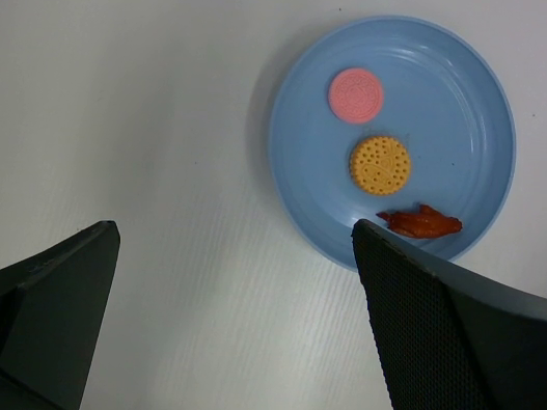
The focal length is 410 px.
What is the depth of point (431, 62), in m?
0.328
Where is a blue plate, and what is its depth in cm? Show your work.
Location: (446, 109)
Edge pixels: (269, 153), (512, 127)
Size in the image = sqrt((512 - 269)^2 + (153 - 127)^2) = 244 px
True size ≈ 19.6 cm
Depth = focal length * true size / size in the image = 410 * 19.6 / 244 = 32.9 cm
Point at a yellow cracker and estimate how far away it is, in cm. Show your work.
Location: (380, 166)
Edge pixels: (350, 165), (410, 165)
Size in the image = 410 - 350 = 60 px
True size ≈ 4.8 cm
Depth = focal length * true size / size in the image = 410 * 4.8 / 60 = 32.8 cm
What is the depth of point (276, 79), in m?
0.324
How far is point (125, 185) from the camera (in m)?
0.314
